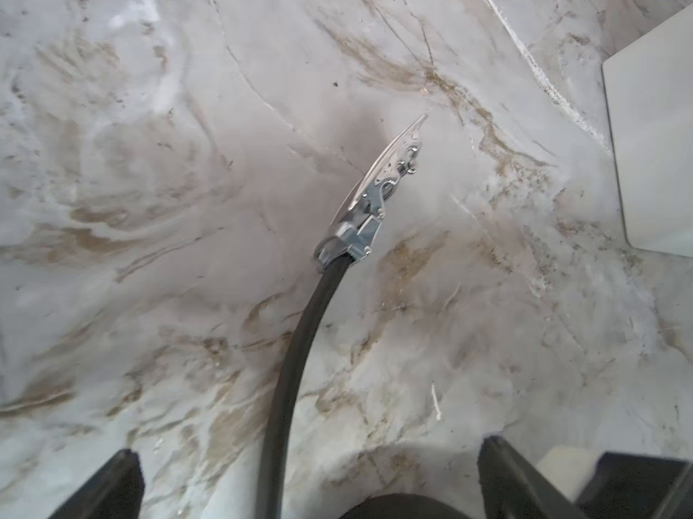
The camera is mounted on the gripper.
Is the strap at (286,370) less than 20 centimeters from where the fingers end?
Answer:
yes
